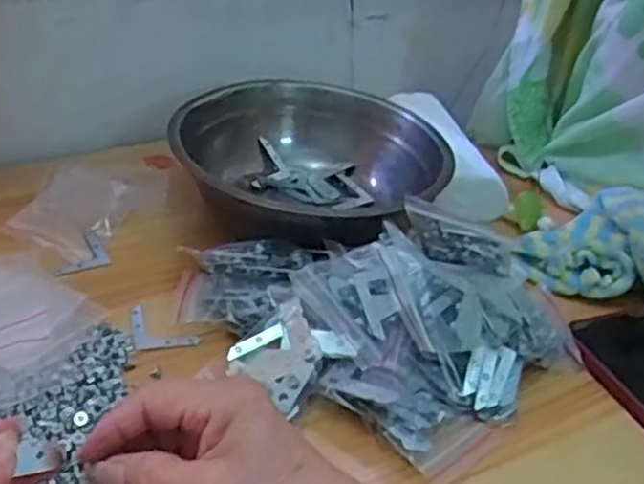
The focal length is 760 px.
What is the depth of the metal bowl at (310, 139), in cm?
60.8
